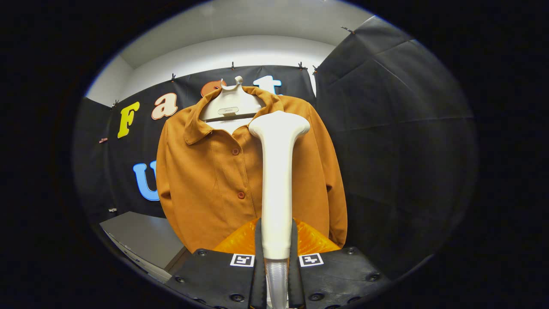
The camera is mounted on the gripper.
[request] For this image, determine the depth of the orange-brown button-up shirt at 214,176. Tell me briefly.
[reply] Close to 0.282m.
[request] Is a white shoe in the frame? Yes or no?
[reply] No
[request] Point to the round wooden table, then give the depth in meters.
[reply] This photo doesn't show any round wooden table.
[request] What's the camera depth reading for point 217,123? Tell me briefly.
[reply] The camera is 0.297m from point 217,123.
